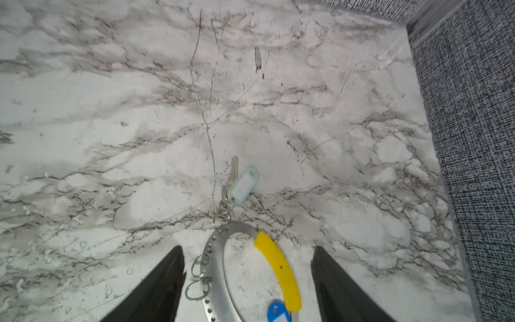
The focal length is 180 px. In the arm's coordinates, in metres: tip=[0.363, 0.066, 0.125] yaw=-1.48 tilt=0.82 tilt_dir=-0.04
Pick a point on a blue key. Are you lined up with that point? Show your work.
Blue key: at (277, 311)
Where the gripper would land, going straight down: (234, 239)
Offset right in the image ≈ 0.046 m
Offset up in the image ≈ -0.065 m
Image right, in the arm's axes = (cos(yaw), sin(yaw)) = (cos(-1.48), sin(-1.48)) = (0.091, -0.996)
Image up, in the arm's axes = (-sin(yaw), cos(yaw)) = (0.996, 0.091)
Move = offset right × image right + offset up × image up = 0.046 × (0.091, -0.996) + (-0.065) × (0.996, 0.091) = (-0.061, -0.052) m
Goal = tip + move = (0.363, 0.066) + (-0.061, -0.052) = (0.302, 0.014) m
Length of the move = √((-0.061)² + (-0.052)²) = 0.080 m
Lined up (within 0.02 m)? 0.080 ≥ 0.02, so no
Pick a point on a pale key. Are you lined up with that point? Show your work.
Pale key: at (233, 173)
Where the gripper would land, going straight down: (234, 239)
Offset right in the image ≈ -0.004 m
Offset up in the image ≈ 0.072 m
Image right, in the arm's axes = (cos(yaw), sin(yaw)) = (cos(-1.48), sin(-1.48)) = (0.091, -0.996)
Image up, in the arm's axes = (-sin(yaw), cos(yaw)) = (0.996, 0.091)
Move = offset right × image right + offset up × image up = -0.004 × (0.091, -0.996) + 0.072 × (0.996, 0.091) = (0.071, 0.011) m
Goal = tip + move = (0.363, 0.066) + (0.071, 0.011) = (0.434, 0.077) m
Length of the move = √(0.071² + 0.011²) = 0.072 m
Lined up (within 0.02 m)? 0.072 ≥ 0.02, so no
